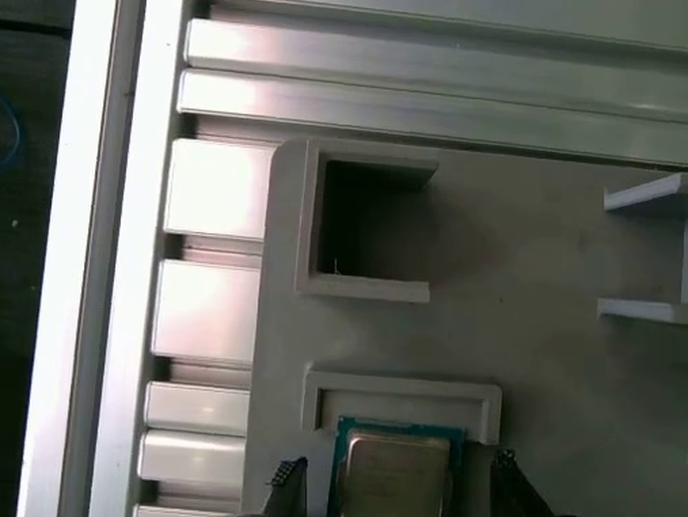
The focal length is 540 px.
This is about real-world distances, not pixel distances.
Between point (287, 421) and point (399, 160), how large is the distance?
0.087 metres

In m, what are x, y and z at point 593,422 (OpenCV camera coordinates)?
(0.080, 0.052, 0.167)

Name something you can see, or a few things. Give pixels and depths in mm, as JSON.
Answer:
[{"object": "cpu", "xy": [394, 485], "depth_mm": 153}]

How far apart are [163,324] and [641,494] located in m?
0.163

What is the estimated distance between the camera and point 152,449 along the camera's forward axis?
0.175m

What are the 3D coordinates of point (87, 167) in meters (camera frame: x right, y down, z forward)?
(-0.083, -0.030, 0.177)

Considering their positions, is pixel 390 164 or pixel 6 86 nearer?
pixel 390 164

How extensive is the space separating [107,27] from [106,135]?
0.117 ft

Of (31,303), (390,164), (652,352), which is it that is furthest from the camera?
(31,303)

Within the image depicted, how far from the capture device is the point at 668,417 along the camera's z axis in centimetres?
16.7

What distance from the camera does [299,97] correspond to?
17.7 centimetres

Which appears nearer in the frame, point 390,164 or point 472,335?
point 390,164

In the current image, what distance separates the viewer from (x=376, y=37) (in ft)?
0.589

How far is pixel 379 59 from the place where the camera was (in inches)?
6.97

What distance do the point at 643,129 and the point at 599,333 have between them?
7.1cm

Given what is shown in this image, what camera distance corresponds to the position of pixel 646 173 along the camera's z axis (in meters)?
0.170

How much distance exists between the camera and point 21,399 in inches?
40.53

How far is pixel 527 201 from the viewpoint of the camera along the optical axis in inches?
6.65
